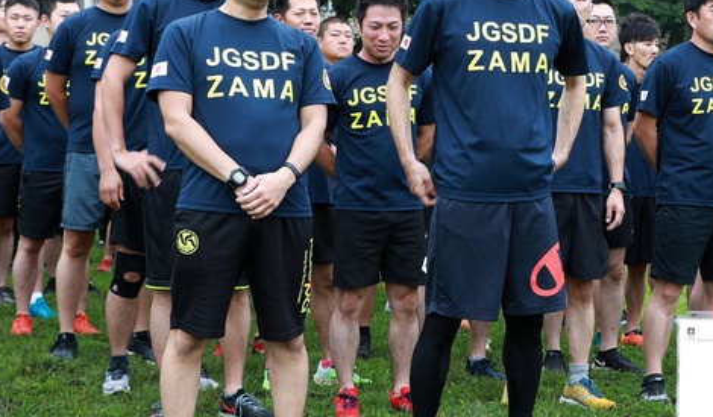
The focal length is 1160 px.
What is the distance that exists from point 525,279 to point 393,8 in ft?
7.32

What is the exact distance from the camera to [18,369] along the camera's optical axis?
7418mm

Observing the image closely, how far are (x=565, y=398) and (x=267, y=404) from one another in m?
1.69

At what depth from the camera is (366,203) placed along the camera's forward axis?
6710 mm

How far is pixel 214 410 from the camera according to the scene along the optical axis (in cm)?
642

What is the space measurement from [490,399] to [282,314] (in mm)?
2170

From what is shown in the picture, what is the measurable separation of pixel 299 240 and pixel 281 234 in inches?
4.6

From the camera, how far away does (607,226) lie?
6835mm

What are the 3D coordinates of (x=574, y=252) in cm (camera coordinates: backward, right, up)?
(-696, 131, -27)

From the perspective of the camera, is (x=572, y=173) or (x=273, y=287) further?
(x=572, y=173)

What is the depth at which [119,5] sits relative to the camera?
7.29 m

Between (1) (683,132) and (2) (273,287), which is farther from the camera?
(1) (683,132)

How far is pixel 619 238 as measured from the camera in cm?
785

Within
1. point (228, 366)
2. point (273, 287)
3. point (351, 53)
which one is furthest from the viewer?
point (351, 53)

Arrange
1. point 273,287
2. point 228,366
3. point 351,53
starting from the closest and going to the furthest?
point 273,287 < point 228,366 < point 351,53

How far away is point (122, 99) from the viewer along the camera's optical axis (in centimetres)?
566

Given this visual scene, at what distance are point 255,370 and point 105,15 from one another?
7.83ft

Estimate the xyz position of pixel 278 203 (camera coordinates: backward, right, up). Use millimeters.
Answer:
(-4864, -317, 21)

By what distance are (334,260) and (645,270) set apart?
2945mm

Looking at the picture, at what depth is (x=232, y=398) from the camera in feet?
20.4

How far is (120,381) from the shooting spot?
22.3 feet

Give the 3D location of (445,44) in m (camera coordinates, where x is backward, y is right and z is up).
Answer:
(-5.07, 0.39, 0.72)
